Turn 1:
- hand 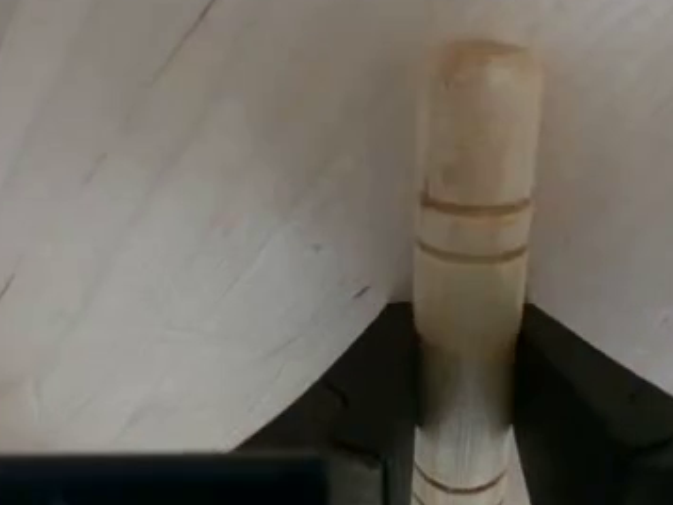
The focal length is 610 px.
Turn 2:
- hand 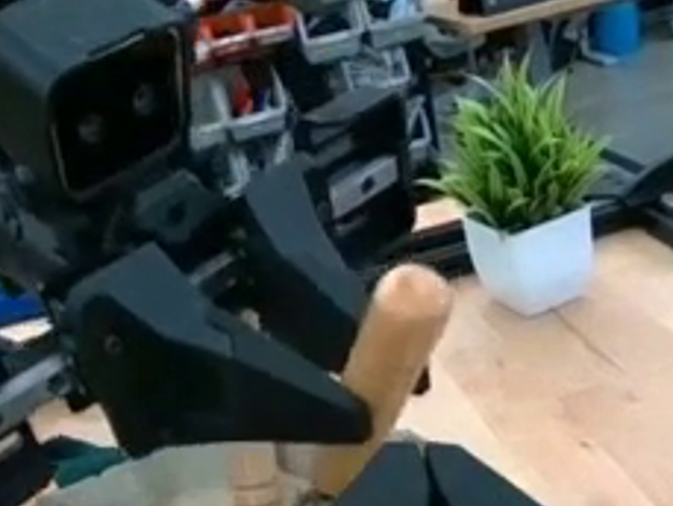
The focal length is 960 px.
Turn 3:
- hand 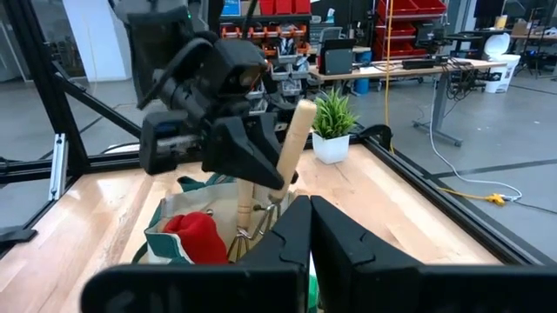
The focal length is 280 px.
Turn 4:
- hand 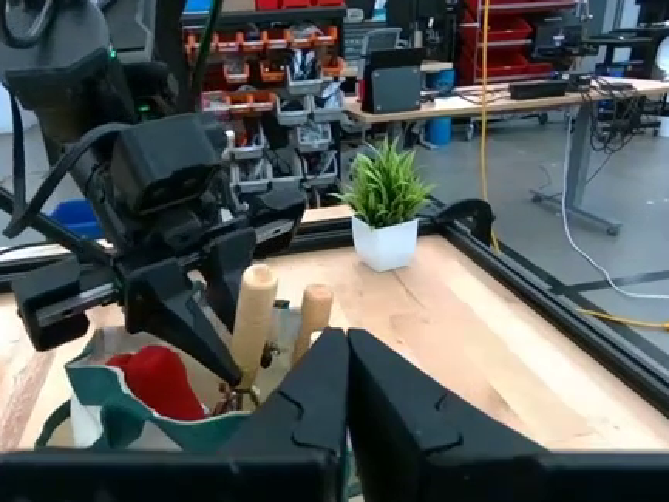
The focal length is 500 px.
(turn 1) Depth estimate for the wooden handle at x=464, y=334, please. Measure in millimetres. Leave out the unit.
86
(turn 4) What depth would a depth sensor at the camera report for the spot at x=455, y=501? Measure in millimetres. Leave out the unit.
50
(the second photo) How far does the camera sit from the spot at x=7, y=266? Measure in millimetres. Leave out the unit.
305
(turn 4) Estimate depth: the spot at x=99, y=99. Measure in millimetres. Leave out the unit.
270
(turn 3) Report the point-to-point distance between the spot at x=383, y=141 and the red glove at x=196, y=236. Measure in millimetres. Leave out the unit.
662
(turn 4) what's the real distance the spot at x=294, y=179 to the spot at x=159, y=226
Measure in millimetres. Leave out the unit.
2196
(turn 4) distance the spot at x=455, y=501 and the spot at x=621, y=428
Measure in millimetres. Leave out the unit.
444
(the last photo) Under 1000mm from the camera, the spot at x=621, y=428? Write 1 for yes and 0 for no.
1
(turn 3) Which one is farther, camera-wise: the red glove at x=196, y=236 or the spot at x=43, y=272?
spot at x=43, y=272
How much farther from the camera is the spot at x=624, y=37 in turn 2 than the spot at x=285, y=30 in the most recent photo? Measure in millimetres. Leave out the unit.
2405
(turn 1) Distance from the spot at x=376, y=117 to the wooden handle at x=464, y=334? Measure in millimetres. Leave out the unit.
33
